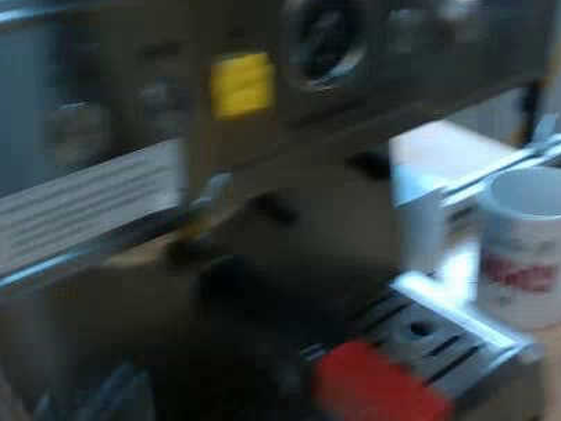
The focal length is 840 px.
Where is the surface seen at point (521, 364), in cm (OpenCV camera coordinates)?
(14.4, 9.2, 49.2)

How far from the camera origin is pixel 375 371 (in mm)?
281

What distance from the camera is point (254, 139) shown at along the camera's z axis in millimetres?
322

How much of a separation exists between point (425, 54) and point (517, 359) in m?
0.219

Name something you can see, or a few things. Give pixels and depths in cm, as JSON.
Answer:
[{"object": "yellow label", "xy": [240, 86], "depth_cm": 30.7}, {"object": "espresso machine", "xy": [178, 57], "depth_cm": 28.8}, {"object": "unreadable white printed label", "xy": [72, 210], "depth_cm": 28.3}, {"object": "round gauge", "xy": [327, 27], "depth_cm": 32.4}]

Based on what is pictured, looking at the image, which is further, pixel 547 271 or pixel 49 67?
pixel 547 271

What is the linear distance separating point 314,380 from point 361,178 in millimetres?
248

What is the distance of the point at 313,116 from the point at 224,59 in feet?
0.169

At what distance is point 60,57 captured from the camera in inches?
10.28

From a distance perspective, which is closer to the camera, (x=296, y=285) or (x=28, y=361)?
(x=28, y=361)

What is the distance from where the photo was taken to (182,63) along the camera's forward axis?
289mm

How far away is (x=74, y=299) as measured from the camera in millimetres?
428

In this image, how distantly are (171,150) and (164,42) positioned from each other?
0.038 m

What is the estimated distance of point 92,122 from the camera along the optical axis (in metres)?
0.276

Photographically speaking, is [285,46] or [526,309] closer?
[285,46]

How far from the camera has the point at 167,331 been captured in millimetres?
475

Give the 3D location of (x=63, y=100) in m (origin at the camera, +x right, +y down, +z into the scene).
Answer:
(-0.066, -0.033, 0.267)

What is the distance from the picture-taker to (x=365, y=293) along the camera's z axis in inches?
22.29
